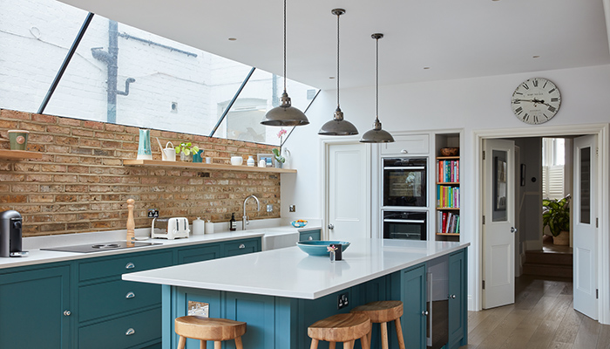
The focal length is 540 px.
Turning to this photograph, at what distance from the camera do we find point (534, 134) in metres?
5.66

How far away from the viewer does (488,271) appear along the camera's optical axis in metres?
6.04

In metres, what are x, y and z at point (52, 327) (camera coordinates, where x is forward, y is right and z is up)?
(3.57, -1.68, -1.02)

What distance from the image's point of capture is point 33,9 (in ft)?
12.2

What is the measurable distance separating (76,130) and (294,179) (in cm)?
324

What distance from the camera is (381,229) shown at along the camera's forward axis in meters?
6.54

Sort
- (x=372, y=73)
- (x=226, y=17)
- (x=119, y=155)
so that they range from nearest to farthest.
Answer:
1. (x=226, y=17)
2. (x=119, y=155)
3. (x=372, y=73)

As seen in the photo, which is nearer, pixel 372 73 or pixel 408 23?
pixel 408 23

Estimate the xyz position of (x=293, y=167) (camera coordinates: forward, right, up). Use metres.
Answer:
(7.15, -0.16, 0.09)

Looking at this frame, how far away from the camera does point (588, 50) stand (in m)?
4.79

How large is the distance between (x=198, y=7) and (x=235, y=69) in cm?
206

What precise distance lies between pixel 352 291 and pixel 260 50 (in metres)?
2.47

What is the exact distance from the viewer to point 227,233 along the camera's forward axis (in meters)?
5.68

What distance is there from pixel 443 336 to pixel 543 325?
1657 millimetres

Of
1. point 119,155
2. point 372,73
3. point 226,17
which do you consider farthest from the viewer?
point 372,73

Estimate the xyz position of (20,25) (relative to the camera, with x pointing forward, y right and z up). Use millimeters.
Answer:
(3744, -1988, 1038)

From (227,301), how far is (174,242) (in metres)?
1.99

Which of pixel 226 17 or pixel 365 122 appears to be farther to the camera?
pixel 365 122

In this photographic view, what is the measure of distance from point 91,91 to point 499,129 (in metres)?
4.13

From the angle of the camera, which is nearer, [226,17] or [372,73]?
[226,17]

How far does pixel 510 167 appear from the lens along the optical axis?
6.39 m

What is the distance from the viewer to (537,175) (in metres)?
8.88

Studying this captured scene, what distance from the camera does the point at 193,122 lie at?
570 cm
